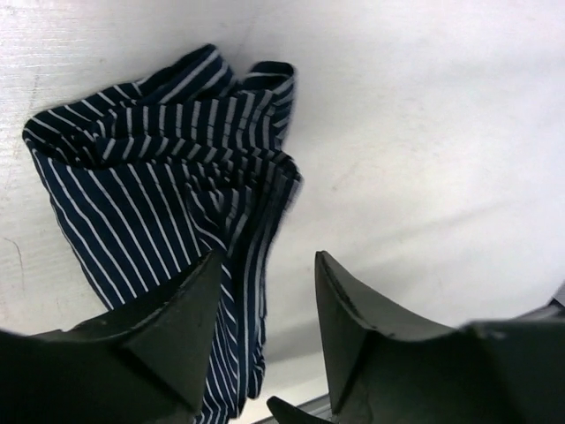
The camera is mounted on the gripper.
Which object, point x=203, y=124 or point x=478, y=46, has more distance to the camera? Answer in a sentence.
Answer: Of point x=203, y=124 and point x=478, y=46, the more distant from the viewpoint is point x=478, y=46.
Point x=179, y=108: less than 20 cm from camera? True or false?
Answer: true
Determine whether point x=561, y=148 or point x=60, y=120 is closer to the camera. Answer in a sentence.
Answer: Of point x=561, y=148 and point x=60, y=120, nearest the camera position is point x=60, y=120.
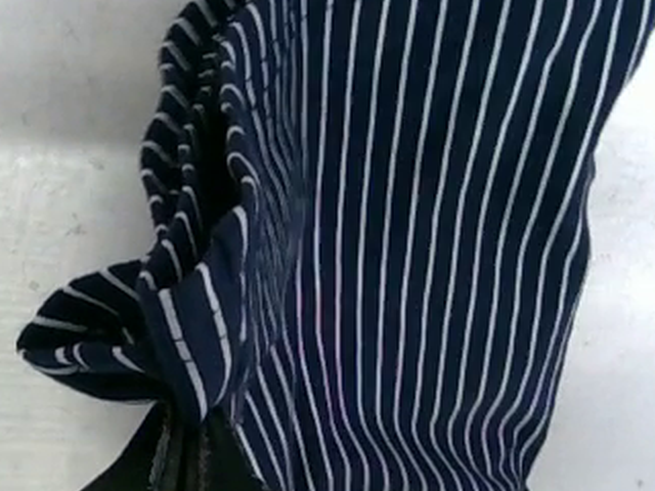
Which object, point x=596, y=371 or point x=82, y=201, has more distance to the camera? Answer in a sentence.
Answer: Of point x=596, y=371 and point x=82, y=201, the more distant from the viewpoint is point x=596, y=371.
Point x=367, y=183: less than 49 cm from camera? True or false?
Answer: true
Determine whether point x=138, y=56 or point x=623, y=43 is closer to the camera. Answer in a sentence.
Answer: Of point x=138, y=56 and point x=623, y=43, nearest the camera position is point x=138, y=56.
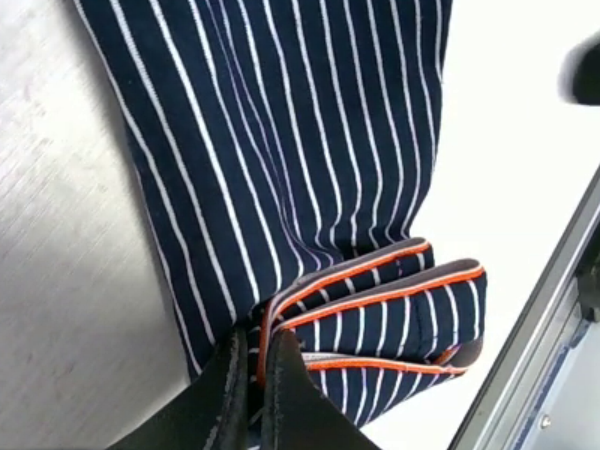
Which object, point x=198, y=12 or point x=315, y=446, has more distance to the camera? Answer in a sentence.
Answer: Of point x=198, y=12 and point x=315, y=446, the more distant from the viewpoint is point x=198, y=12.
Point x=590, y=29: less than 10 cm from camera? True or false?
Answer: false
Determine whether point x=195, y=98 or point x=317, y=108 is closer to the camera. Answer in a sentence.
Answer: Of point x=195, y=98 and point x=317, y=108, nearest the camera position is point x=195, y=98.
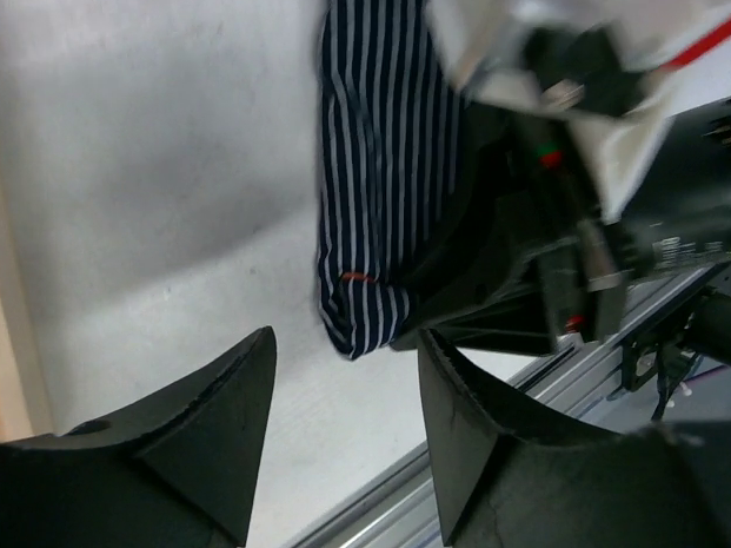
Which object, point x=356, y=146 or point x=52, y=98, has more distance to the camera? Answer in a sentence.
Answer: Of point x=356, y=146 and point x=52, y=98, the more distant from the viewpoint is point x=356, y=146.
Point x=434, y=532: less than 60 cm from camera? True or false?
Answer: true
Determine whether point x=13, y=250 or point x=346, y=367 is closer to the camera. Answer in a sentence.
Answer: Of point x=13, y=250 and point x=346, y=367, nearest the camera position is point x=13, y=250.
